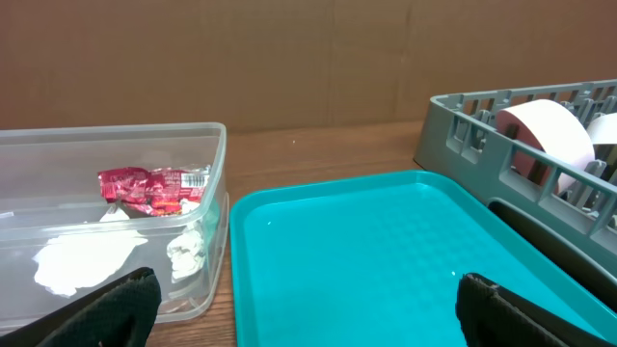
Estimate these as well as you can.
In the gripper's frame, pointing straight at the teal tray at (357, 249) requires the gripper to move down.
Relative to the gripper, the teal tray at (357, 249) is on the right.
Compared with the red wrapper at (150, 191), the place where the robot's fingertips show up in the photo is lower.
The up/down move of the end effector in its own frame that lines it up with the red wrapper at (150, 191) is 11.2 centimetres down.
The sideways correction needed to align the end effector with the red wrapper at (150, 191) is 19.1 centimetres left.
